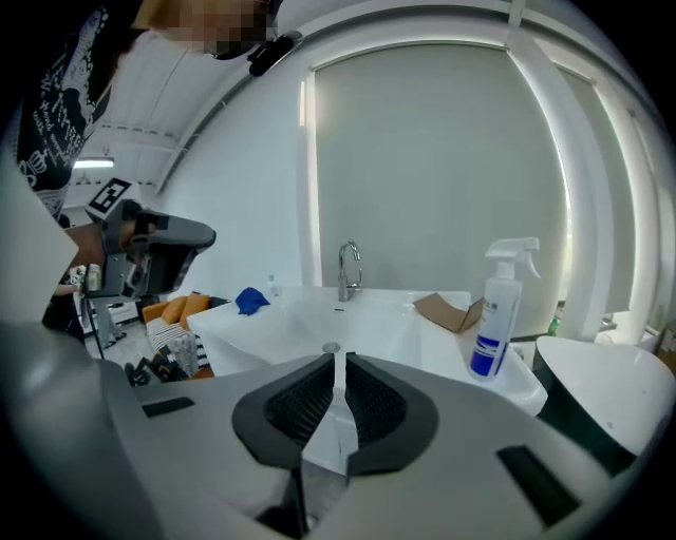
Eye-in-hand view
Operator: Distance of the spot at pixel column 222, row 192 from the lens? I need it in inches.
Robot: About 41.5 inches.
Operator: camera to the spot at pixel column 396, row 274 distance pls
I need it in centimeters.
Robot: About 80.5 centimeters.
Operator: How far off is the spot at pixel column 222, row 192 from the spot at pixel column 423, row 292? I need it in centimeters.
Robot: About 159.2 centimeters.
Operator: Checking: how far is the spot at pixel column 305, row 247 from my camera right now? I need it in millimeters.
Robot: About 861 millimeters.
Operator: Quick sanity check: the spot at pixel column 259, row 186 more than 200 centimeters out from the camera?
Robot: No.
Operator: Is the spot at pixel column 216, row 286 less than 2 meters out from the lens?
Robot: Yes.
